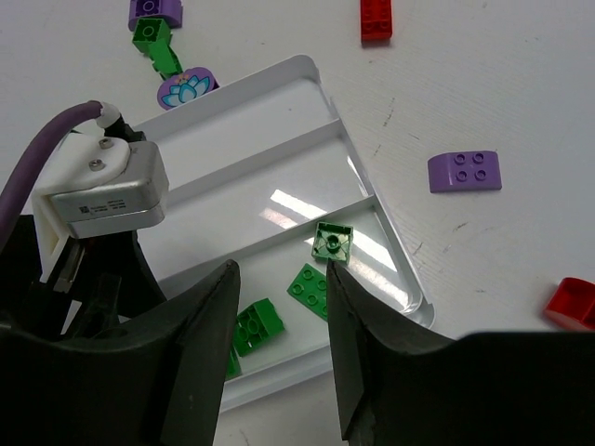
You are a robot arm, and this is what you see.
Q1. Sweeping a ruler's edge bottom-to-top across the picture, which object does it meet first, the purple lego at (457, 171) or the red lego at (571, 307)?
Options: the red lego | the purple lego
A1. the red lego

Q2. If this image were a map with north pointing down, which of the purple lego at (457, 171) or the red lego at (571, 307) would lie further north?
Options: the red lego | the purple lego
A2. the red lego

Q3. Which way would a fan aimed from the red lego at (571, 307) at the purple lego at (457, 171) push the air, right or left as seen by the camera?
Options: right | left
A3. left

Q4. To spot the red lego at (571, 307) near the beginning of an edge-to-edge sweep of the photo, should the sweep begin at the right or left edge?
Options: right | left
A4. right

